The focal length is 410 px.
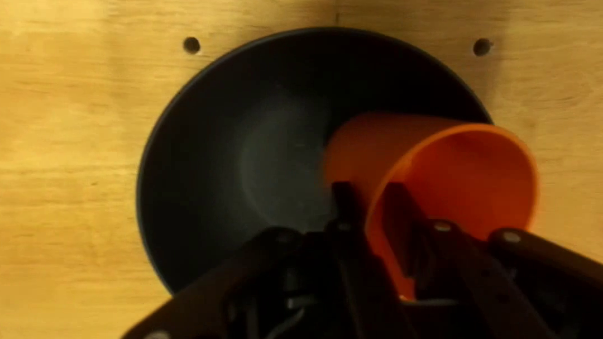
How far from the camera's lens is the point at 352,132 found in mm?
215

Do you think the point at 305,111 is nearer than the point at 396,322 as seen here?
No

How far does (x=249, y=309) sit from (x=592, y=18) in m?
0.244

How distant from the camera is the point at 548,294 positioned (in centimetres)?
11.1

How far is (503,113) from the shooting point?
247 mm

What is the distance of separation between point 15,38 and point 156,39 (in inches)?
3.26

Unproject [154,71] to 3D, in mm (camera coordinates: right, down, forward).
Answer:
(-87, -58, 242)

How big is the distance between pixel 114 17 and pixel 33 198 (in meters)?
0.136

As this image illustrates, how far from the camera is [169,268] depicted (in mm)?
224

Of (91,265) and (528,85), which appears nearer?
(528,85)

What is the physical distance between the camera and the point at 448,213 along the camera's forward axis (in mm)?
207

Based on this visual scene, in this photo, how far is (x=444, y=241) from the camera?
120 mm

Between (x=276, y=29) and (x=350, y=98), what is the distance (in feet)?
0.190

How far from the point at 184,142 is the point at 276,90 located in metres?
0.060

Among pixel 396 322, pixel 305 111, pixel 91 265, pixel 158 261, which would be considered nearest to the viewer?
pixel 396 322

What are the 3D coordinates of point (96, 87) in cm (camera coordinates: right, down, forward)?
(-12.4, -5.0, 24.6)

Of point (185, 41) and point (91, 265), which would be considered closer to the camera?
point (185, 41)

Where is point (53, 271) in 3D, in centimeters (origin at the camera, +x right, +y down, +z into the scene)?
(-17.9, 7.4, 29.4)

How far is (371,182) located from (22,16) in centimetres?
22.3

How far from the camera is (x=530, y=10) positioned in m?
0.227

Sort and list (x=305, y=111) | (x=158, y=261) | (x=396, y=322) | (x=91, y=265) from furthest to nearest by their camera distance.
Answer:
1. (x=91, y=265)
2. (x=305, y=111)
3. (x=158, y=261)
4. (x=396, y=322)

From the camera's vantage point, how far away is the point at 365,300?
0.087 m

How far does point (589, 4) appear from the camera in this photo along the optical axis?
22.5 cm
